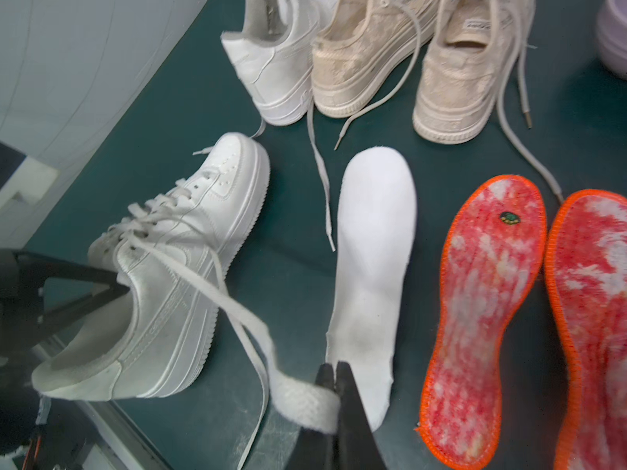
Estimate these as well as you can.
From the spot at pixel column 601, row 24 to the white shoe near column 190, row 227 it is 17 inches.
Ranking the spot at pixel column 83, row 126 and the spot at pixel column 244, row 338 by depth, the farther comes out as the spot at pixel column 83, row 126.
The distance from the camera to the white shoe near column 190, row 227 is 10 inches.
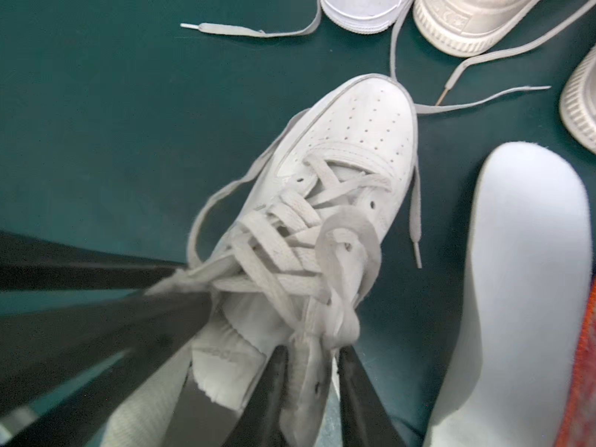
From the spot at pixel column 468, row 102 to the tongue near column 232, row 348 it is 10 inches.
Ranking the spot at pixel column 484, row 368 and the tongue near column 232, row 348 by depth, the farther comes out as the spot at pixel column 484, row 368.
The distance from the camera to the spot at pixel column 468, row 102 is 8 inches.
